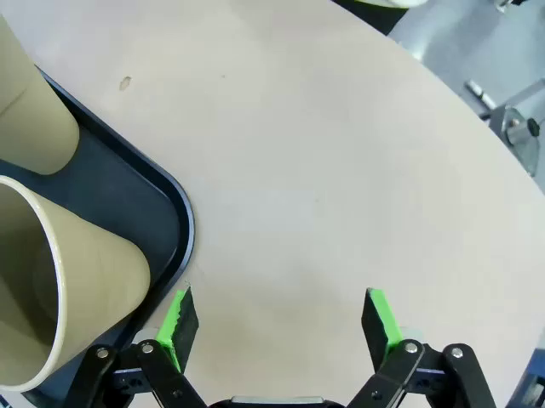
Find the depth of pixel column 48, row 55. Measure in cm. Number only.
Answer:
24.8
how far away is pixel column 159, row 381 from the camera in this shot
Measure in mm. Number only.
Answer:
77
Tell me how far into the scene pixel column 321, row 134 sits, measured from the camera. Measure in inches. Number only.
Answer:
10.7
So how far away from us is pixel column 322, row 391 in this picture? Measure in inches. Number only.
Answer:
9.4
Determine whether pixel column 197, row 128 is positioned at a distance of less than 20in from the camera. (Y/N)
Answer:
Y
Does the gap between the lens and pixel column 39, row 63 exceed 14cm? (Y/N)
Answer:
Y
